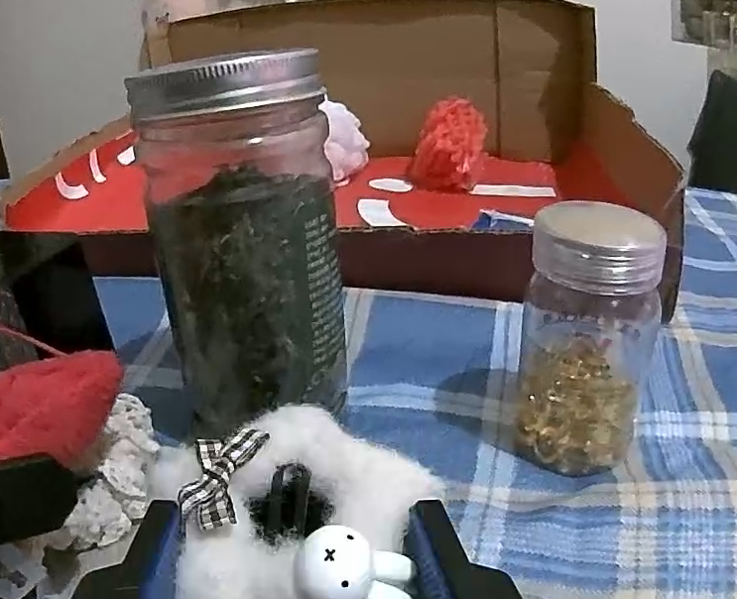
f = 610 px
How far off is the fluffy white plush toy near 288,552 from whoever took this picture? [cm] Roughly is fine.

10

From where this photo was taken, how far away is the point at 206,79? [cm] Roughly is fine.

14

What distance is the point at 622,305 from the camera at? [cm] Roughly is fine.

16

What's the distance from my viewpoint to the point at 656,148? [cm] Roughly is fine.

28

